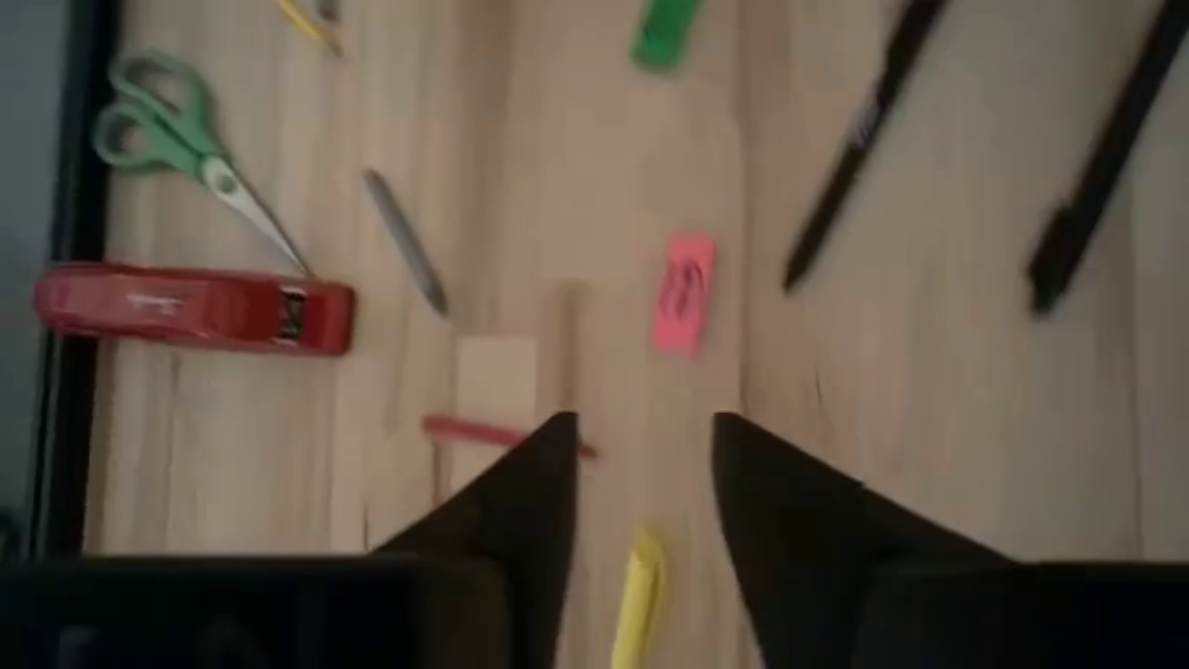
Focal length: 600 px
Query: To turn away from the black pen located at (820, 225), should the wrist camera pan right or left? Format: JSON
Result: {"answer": "left"}
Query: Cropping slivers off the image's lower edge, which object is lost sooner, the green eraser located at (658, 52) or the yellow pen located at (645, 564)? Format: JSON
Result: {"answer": "the yellow pen"}
